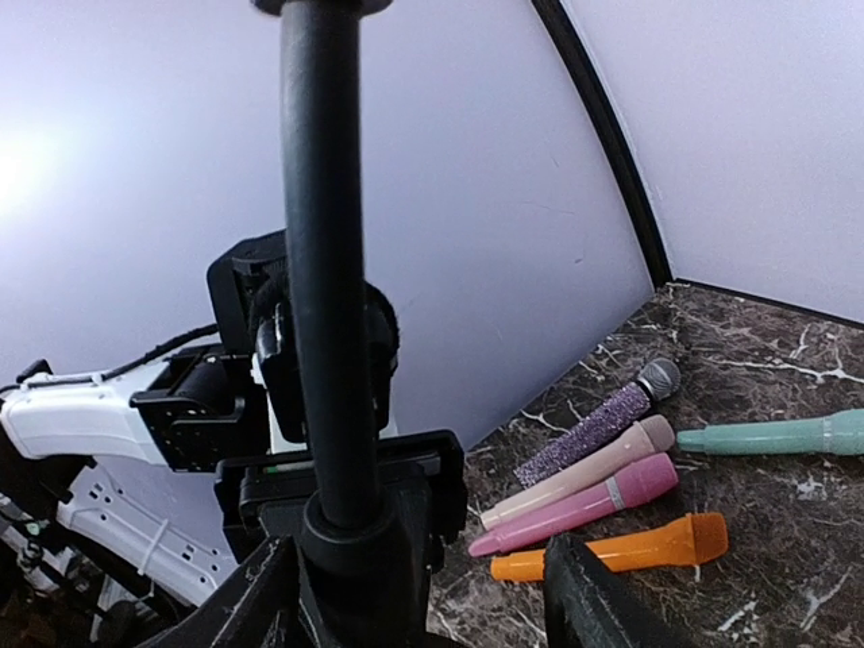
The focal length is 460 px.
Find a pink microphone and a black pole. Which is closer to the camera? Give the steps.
Pink microphone: pixel (640, 482), depth: about 40.3 cm
Black pole: pixel (319, 30), depth: about 5.2 cm
Compare the depths: 5.2 < 40.3
Closer: black pole
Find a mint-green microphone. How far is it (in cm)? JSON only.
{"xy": [739, 439], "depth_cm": 38.1}
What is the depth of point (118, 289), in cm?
48.0
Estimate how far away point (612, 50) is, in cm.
55.3
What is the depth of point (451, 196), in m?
0.605
